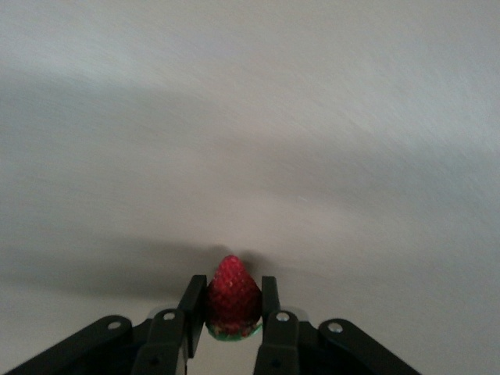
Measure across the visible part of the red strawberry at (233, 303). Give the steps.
True span ~ 4.0 cm
Opposite edges: (233, 255), (233, 340)
Span in pixels = 340 - 255 = 85 px
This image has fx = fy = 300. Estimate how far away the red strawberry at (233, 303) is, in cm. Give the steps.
Distance from the camera = focal length * true span / span in pixels = 300 * 4.0 / 85 = 14.1 cm
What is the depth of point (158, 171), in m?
0.15
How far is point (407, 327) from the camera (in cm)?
17.7
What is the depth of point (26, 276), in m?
0.17
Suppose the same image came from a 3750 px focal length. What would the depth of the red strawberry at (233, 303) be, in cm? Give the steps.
Distance from the camera = focal length * true span / span in pixels = 3750 * 4.0 / 85 = 176.5 cm
